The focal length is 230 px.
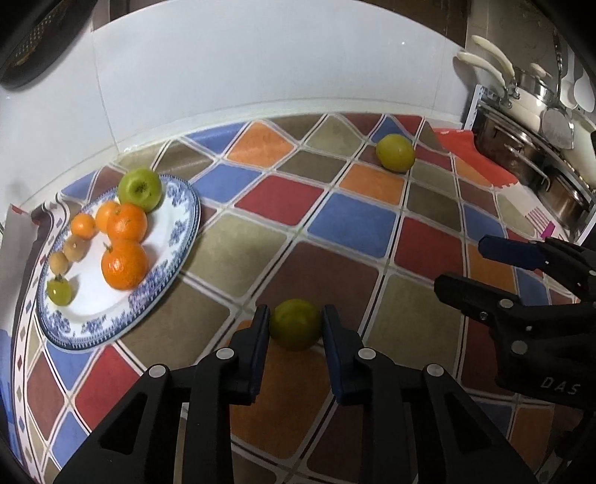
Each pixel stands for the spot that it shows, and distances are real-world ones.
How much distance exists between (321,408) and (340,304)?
2.71 inches

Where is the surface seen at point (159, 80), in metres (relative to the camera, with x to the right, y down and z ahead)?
(-0.171, -0.218, 0.188)

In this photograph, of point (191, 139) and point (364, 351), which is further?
point (191, 139)

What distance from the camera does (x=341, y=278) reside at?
0.527 feet

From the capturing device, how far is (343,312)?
144mm

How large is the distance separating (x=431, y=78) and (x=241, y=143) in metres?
0.405

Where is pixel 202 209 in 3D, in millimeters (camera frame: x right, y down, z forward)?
(-91, -43, 209)

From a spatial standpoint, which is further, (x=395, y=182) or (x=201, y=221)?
(x=395, y=182)

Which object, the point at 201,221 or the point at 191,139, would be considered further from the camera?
the point at 191,139

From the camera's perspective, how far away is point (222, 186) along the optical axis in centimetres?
23.4

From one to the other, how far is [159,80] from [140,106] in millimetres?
42

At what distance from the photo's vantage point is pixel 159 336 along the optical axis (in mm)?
127

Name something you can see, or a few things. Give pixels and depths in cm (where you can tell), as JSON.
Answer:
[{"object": "small green fruit", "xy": [295, 328], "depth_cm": 10.5}, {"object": "green apple", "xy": [141, 188], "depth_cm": 17.9}, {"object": "blue-and-white plate", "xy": [178, 237], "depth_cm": 16.8}, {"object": "chequered cloth", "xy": [335, 223], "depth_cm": 19.7}, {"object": "rack", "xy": [564, 166]}, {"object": "larger yellow-green fruit", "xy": [395, 153], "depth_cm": 23.6}]

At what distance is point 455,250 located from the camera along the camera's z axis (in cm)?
17.9

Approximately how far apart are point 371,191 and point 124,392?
0.284m

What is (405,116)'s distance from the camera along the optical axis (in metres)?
0.331

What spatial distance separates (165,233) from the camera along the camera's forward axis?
0.583ft

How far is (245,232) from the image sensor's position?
0.188 meters
